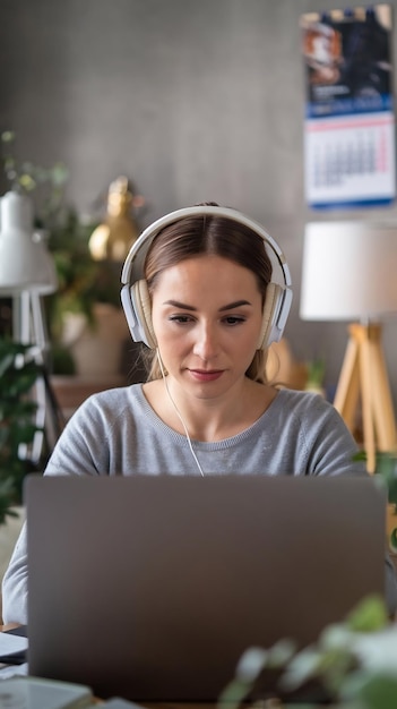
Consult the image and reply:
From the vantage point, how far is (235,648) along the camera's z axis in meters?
0.94

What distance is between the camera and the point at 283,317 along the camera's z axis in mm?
1663

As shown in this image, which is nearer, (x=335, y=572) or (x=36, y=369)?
(x=335, y=572)

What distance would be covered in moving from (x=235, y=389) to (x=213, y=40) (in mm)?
3261

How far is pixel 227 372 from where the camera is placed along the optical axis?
5.16 feet

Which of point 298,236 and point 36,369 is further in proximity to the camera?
point 298,236

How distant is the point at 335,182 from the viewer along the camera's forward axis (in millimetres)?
4430

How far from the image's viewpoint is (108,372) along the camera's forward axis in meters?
4.59

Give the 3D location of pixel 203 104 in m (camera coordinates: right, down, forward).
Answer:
(0.02, -1.12, 4.68)

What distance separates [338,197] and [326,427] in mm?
2852

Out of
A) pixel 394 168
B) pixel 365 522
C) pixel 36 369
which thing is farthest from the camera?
pixel 394 168

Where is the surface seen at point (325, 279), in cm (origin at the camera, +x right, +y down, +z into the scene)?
(43, -25, 352)

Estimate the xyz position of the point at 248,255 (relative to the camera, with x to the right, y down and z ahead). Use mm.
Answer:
(78, -155, 1628)

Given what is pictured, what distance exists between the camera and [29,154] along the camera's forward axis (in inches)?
199

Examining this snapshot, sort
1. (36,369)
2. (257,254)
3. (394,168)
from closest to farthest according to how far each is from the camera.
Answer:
(257,254)
(36,369)
(394,168)

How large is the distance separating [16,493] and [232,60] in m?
2.47

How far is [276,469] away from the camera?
1687 millimetres

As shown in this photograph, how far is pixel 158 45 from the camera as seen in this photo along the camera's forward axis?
4762mm

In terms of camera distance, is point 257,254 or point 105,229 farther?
point 105,229

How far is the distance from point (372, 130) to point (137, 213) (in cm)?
116

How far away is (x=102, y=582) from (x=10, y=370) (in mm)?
2247

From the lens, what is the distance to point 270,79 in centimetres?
454

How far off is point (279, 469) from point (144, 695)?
2.46 feet
